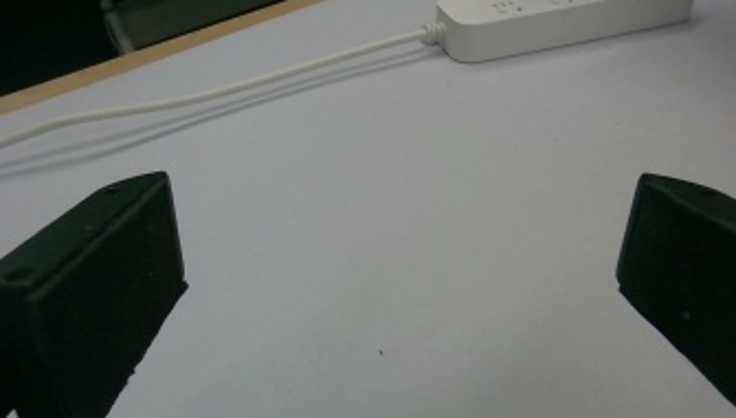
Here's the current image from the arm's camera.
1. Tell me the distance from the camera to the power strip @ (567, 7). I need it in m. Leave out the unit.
0.361
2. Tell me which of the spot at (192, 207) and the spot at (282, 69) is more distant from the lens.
spot at (282, 69)
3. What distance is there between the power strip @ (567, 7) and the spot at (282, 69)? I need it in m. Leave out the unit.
0.228
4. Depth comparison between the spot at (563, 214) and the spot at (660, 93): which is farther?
spot at (660, 93)
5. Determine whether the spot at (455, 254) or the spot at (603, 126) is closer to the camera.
spot at (455, 254)
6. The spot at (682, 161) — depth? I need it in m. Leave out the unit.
0.261
